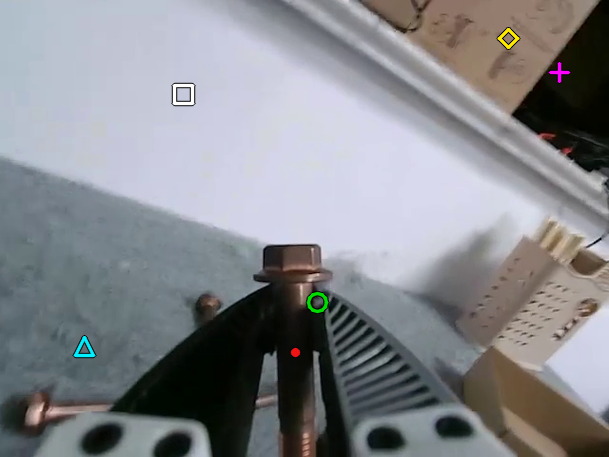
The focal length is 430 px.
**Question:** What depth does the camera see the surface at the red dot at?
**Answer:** Around 11.1 cm.

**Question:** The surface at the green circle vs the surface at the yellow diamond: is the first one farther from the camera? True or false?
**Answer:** False.

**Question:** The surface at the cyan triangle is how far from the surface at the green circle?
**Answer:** Around 20.1 cm.

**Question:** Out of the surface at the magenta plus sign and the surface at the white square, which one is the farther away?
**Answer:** The surface at the magenta plus sign.

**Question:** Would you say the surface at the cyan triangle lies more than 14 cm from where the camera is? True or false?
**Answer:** True.

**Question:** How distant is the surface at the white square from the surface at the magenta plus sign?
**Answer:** Around 100.9 cm.

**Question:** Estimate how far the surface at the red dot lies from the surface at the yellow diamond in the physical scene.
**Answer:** Around 53.1 cm.

